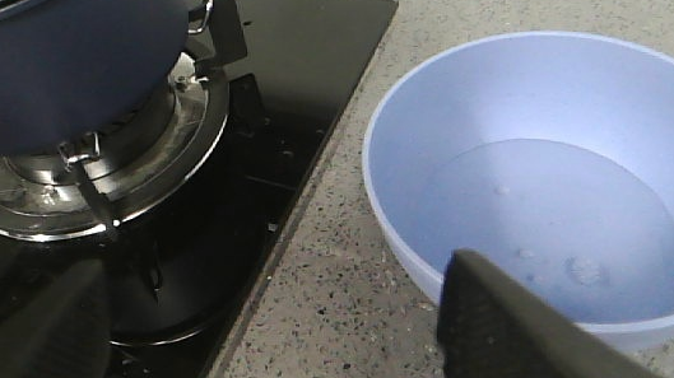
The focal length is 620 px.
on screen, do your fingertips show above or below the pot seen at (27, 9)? below
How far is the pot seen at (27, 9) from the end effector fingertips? 18.7 cm
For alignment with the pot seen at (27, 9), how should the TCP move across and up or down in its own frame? left: 10.0 cm and up: 2.8 cm
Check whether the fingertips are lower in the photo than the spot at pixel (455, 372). no
